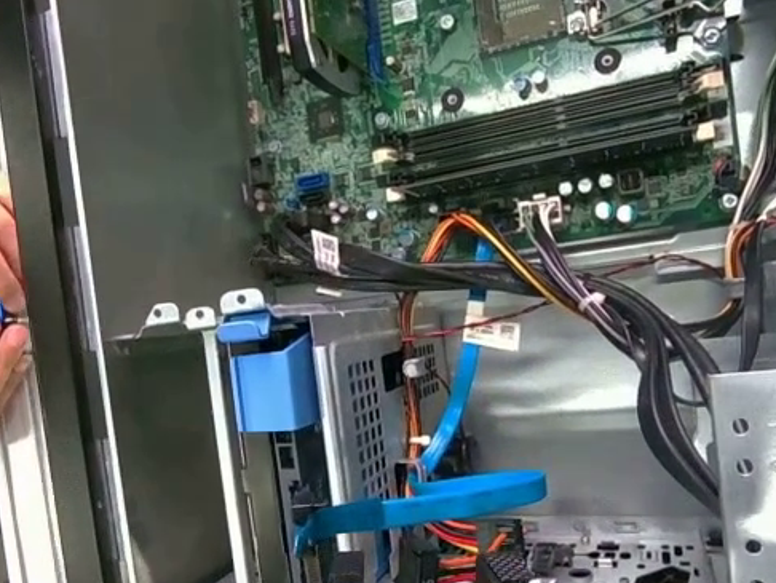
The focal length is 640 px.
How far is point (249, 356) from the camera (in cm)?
21.3
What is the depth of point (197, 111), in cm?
32.2
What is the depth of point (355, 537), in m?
0.223
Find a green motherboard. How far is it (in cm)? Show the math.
Pixel: (505, 98)
Edges: (249, 102), (730, 102)
Apparent size = 730 − 249 = 481 px
Actual size ≈ 24.6 cm
Distance = focal length × actual size ÷ apparent size = 640 × 24.6 ÷ 481 = 32.7 cm
